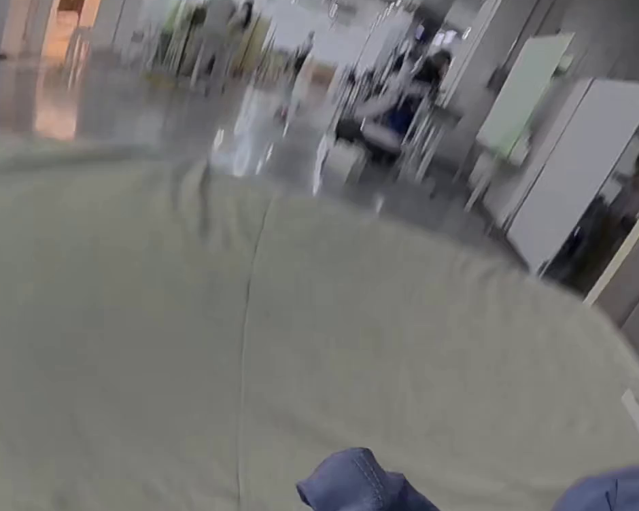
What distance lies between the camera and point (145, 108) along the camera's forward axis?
11.306 feet

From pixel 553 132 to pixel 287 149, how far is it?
2.459 metres

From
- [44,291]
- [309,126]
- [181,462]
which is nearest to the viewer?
[181,462]

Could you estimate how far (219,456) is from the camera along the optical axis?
0.285m

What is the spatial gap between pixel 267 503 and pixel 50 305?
1.026 ft

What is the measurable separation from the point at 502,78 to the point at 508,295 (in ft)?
18.540

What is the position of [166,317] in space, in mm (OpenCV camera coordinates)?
(-171, 62, 409)

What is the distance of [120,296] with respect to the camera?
0.414 metres

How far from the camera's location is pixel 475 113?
5371 mm

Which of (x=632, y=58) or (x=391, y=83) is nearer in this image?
(x=391, y=83)

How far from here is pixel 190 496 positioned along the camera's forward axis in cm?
24.5

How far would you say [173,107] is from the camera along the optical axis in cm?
375.4

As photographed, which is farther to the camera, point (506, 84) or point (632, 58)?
point (632, 58)

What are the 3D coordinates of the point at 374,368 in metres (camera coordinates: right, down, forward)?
(0.066, 0.136, 0.449)

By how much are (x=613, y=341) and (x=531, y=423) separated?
708 millimetres

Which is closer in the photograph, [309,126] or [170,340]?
[170,340]

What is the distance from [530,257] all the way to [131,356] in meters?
3.135

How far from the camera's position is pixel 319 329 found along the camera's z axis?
482mm

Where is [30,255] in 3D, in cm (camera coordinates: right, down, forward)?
(-37.4, -2.4, 42.0)

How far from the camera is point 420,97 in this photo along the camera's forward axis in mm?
3739

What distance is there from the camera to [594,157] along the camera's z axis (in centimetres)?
242.4

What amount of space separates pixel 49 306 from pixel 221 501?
285 millimetres

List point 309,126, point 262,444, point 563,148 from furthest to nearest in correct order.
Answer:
point 309,126 > point 563,148 > point 262,444
